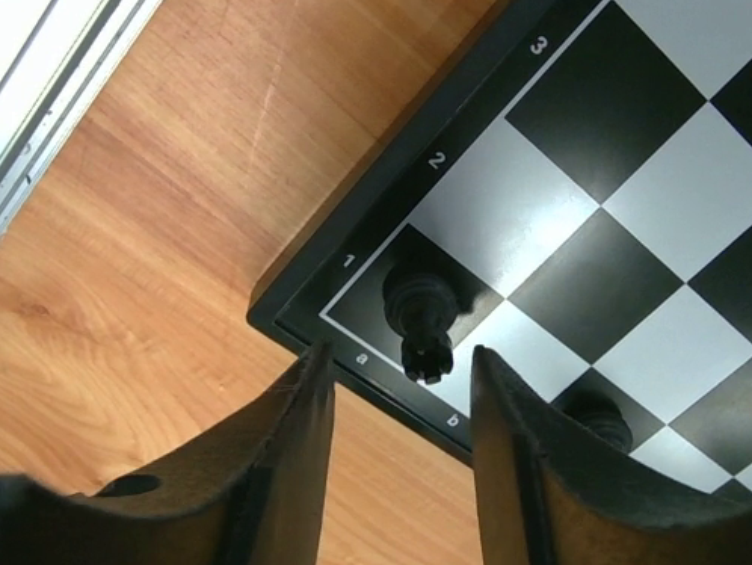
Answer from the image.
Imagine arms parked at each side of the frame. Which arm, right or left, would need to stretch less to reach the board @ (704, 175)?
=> right
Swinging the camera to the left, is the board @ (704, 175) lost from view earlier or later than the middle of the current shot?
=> earlier
